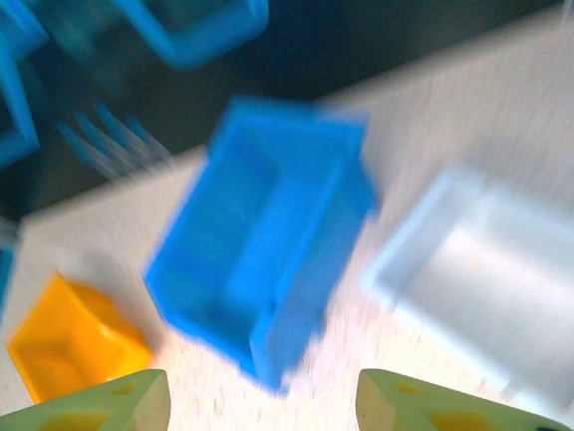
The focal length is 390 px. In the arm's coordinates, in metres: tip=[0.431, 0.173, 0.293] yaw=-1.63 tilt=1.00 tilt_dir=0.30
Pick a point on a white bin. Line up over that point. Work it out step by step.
White bin: at (479, 274)
Where the gripper would land: (424, 417)
Error right in the picture ≈ 0.065 m
Error up in the picture ≈ 0.113 m
Picture right, in the arm's axes = (cos(yaw), sin(yaw)) = (cos(-1.63), sin(-1.63)) = (-0.059, -0.998)
Picture up, in the arm's axes = (-sin(yaw), cos(yaw)) = (0.998, -0.059)
Move = error right × picture right + error up × picture up = 0.065 × (-0.059, -0.998) + 0.113 × (0.998, -0.059) = (0.109, -0.072) m
New position = tip + move = (0.431, 0.173) + (0.109, -0.072) = (0.540, 0.101) m
Length of the move = √(0.109² + (-0.072)²) = 0.131 m
Lined up before moving (within 0.02 m)? 0.131 ≥ 0.02, so no
